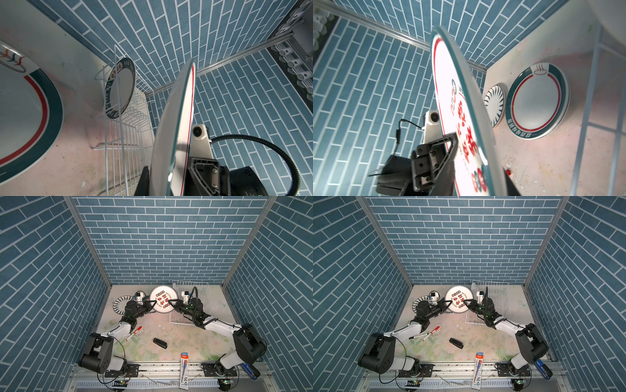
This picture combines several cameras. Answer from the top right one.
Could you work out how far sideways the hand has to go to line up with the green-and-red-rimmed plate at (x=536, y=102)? Right 18.2 cm.
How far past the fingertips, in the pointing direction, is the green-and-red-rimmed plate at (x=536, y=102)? About 21.0 cm.
